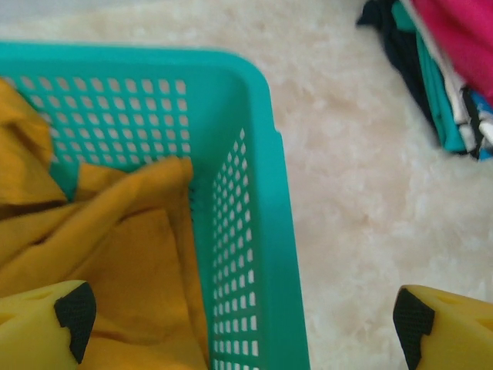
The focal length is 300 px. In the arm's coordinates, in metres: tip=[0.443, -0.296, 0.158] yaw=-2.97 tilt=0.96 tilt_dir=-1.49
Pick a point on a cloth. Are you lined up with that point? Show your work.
Cloth: pixel (122, 238)
Spot straight below the gripper: (223, 323)
Offset right in the picture ~ -0.072 m
Offset up in the picture ~ 0.056 m
Picture right, in the arm's axes = (cos(yaw), sin(yaw)) = (cos(-2.97), sin(-2.97)) = (-0.985, -0.171)
Picture up, in the arm's axes = (-sin(yaw), cos(yaw)) = (0.171, -0.985)
Move = offset right * picture right + offset up * picture up = -0.072 * (-0.985, -0.171) + 0.056 * (0.171, -0.985) = (0.080, -0.043) m
Goal = tip + move = (0.443, -0.296) + (0.080, -0.043) = (0.523, -0.339) m
Distance to move = sqrt(0.080**2 + (-0.043)**2) = 0.091 m
Lined up (within 0.02 m)? 0.091 >= 0.02, so no
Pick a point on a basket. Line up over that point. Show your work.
Basket: pixel (124, 108)
Spot straight below the gripper: (223, 323)
Offset right in the picture ~ -0.074 m
Offset up in the picture ~ 0.130 m
Picture right, in the arm's axes = (cos(yaw), sin(yaw)) = (cos(-2.97), sin(-2.97)) = (-0.985, -0.171)
Picture up, in the arm's axes = (-sin(yaw), cos(yaw)) = (0.171, -0.985)
Move = offset right * picture right + offset up * picture up = -0.074 * (-0.985, -0.171) + 0.130 * (0.171, -0.985) = (0.095, -0.115) m
Goal = tip + move = (0.443, -0.296) + (0.095, -0.115) = (0.538, -0.411) m
Distance to move = sqrt(0.095**2 + (-0.115)**2) = 0.149 m
Already lined up (within 0.02 m)? 0.149 >= 0.02, so no
